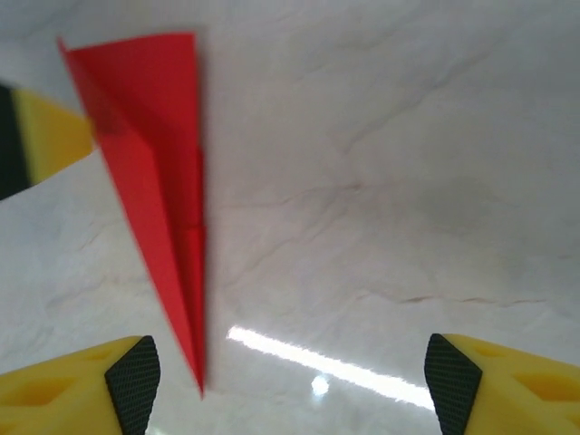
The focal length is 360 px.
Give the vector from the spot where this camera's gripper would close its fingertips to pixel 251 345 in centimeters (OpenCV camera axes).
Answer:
(-1.9, 3.1, 9.1)

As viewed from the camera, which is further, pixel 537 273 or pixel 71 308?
pixel 71 308

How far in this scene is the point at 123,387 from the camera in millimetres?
75

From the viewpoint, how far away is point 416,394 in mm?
151

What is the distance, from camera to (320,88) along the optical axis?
162mm

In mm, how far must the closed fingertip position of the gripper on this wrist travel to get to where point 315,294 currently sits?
76

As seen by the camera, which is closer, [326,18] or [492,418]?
[492,418]

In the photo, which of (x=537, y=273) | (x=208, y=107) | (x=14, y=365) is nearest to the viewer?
(x=537, y=273)

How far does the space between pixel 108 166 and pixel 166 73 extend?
0.063 m

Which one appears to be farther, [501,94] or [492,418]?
[501,94]

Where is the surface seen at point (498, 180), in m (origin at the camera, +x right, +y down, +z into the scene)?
(0.082, -0.015, 0.135)

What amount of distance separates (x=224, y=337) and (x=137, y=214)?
0.084m

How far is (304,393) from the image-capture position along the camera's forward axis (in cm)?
17.3

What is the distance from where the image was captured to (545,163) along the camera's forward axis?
0.129 metres

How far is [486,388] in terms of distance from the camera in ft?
0.213

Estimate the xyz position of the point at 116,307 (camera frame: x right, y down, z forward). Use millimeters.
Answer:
(-106, 56, 222)

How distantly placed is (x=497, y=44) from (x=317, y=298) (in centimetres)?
12.7

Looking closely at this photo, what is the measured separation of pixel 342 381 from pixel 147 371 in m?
0.106

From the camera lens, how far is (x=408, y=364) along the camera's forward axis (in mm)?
152

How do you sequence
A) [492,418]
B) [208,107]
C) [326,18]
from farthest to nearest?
[208,107], [326,18], [492,418]

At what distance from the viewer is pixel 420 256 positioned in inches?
5.84

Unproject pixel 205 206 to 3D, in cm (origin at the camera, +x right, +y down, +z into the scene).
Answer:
(-4.3, -0.7, 19.1)

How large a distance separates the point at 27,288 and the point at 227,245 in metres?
0.179

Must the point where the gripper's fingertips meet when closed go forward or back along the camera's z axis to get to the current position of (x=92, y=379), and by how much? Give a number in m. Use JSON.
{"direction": "back", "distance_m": 0.026}

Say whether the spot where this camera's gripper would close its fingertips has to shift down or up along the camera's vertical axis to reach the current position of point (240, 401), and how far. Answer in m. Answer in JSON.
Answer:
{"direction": "down", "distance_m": 0.062}

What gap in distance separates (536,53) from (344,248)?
0.103 metres

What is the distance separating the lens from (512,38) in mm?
131
